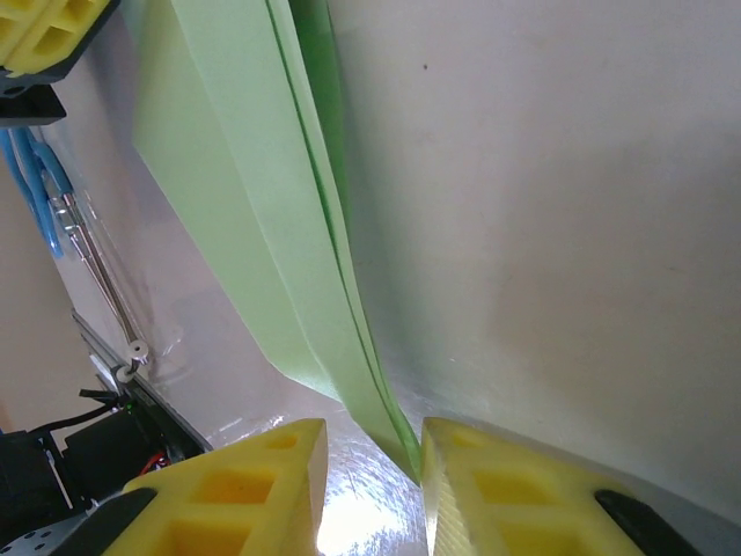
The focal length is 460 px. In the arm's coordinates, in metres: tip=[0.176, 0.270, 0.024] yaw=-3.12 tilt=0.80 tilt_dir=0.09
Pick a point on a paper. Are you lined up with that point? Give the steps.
Paper: at (233, 141)
Where the gripper would land, going straight down: (385, 432)
Error right in the image: about -0.047 m
Error up in the image: about 0.052 m
Image right, in the arm's axes = (cos(yaw), sin(yaw)) = (cos(-3.12), sin(-3.12)) = (-1.000, -0.022)
Image up, in the arm's axes = (-sin(yaw), cos(yaw)) = (0.022, -1.000)
Move = error right * image right + error up * image up = -0.047 * (-1.000, -0.022) + 0.052 * (0.022, -1.000) = (0.048, -0.051) m
Target = tip + move = (0.176, 0.270) + (0.048, -0.051) = (0.224, 0.219) m
Distance to move = sqrt(0.048^2 + (-0.051)^2) = 0.070 m
Lined up (within 0.02 m)? 0.070 >= 0.02, so no
